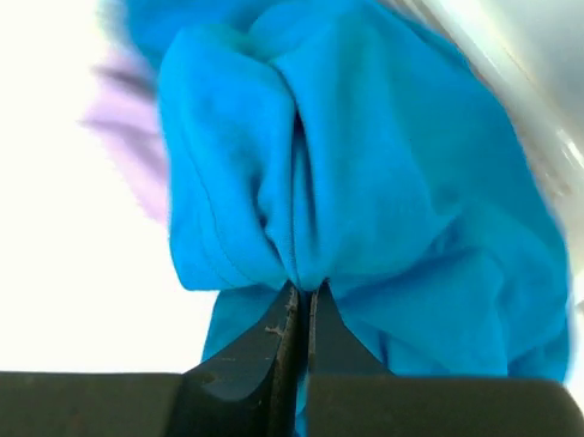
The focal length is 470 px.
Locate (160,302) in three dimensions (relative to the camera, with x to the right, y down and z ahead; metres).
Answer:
(-0.111, 0.071, 0.404)

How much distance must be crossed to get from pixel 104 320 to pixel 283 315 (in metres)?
0.344

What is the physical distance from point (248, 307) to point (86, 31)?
0.276 meters

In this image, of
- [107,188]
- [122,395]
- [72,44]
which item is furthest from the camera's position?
[107,188]

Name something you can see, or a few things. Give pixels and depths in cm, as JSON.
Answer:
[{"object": "lavender t-shirt", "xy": [130, 127], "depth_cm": 35.2}, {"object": "bright blue t-shirt", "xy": [351, 163], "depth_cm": 15.8}]

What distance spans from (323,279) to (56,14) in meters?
0.306

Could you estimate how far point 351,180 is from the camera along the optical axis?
155 millimetres

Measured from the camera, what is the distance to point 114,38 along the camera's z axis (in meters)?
0.351

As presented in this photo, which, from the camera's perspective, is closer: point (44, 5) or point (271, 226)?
point (271, 226)

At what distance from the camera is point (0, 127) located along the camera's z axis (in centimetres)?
42.9

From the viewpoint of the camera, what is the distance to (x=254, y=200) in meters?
0.153

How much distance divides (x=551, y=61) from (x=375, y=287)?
0.603ft

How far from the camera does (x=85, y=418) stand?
1.29 inches

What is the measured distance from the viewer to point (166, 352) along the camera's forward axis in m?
0.399

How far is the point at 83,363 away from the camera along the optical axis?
40.9 centimetres

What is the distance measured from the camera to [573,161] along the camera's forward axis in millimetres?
263

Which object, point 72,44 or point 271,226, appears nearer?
point 271,226

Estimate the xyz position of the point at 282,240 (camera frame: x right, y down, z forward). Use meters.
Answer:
(-0.003, 0.007, 0.142)
